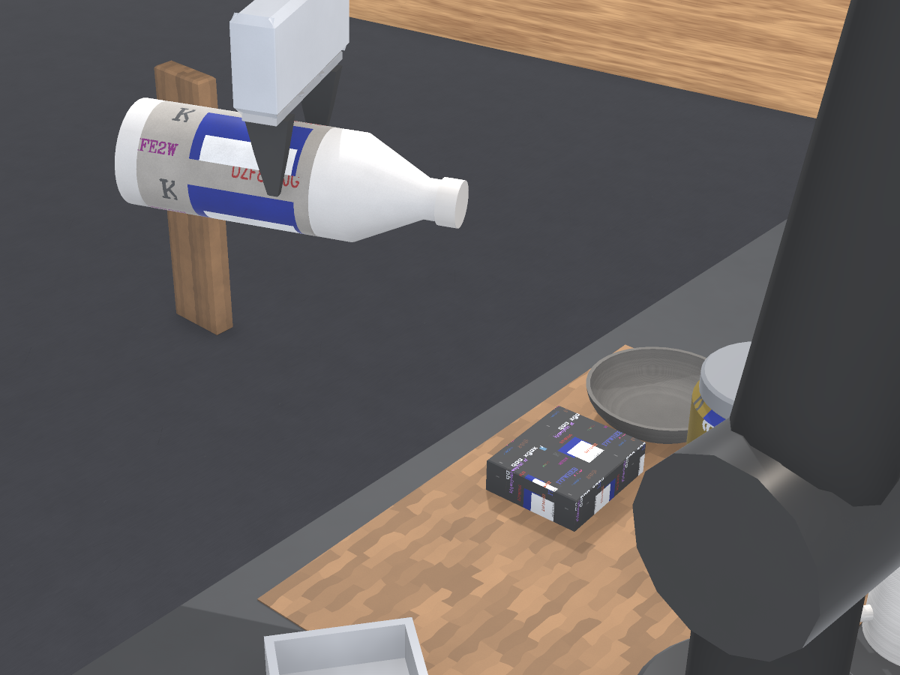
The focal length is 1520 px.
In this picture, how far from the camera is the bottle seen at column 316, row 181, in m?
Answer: 0.92 m
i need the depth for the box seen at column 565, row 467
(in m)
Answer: 1.04 m
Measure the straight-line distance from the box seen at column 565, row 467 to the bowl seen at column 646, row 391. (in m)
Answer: 0.15 m
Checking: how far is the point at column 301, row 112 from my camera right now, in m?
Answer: 3.59 m
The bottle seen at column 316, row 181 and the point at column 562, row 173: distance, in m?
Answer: 2.44 m
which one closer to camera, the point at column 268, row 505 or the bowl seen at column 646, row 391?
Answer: the bowl seen at column 646, row 391
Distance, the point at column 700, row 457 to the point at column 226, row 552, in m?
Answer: 1.58 m
